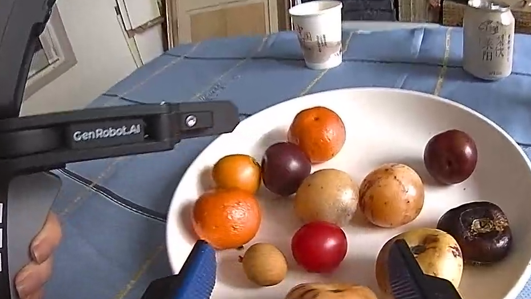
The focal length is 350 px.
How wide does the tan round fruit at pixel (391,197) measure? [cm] 4.2 cm.
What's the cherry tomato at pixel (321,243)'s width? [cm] 3.2 cm.
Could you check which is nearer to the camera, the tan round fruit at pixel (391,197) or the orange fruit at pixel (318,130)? The tan round fruit.
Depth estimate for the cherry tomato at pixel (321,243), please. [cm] 19.3 cm.
